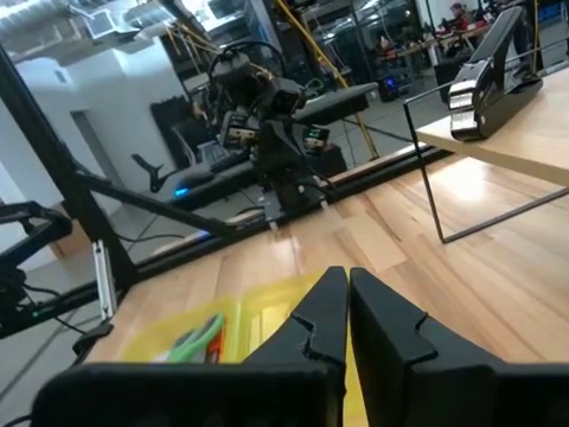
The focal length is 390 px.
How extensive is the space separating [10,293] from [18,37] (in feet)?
13.415

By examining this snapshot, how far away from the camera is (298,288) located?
20.15 inches

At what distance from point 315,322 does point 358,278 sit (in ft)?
0.092

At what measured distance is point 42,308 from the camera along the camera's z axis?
816 millimetres

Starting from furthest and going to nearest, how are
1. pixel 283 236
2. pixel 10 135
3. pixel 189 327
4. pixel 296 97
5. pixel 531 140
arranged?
pixel 10 135
pixel 283 236
pixel 296 97
pixel 189 327
pixel 531 140

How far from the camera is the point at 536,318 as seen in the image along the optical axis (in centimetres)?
31.3

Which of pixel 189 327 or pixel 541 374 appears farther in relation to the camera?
pixel 189 327

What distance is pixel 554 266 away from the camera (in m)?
0.361

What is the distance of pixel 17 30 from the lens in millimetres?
3828

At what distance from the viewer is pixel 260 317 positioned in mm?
478

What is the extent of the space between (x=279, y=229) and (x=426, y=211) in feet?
0.969

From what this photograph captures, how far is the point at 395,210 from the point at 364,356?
0.569 m

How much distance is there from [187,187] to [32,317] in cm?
53.1

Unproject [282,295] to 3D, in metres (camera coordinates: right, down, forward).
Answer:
(-0.001, 0.110, 0.508)

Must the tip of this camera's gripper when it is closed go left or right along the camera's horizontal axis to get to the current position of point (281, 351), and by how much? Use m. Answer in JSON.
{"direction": "left", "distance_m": 0.019}

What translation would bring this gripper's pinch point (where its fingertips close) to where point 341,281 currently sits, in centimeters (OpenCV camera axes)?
(-0.5, -0.3, -1.6)

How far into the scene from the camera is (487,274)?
0.388 metres

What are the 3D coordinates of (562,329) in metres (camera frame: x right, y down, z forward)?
(0.229, 0.095, 0.293)

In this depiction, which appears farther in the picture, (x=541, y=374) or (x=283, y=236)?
(x=283, y=236)

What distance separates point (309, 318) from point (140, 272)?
0.781 metres

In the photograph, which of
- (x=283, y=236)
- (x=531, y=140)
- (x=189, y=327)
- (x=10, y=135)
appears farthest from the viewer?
(x=10, y=135)

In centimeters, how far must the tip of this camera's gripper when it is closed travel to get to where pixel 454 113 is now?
25.5

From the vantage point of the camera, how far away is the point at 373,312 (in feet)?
0.250

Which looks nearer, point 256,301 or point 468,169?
point 256,301

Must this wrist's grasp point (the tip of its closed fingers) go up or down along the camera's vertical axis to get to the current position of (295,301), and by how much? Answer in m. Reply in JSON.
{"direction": "down", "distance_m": 0.092}

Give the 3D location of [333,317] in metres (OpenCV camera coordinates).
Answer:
(0.010, 0.020, 0.072)

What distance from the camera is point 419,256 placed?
0.473 meters
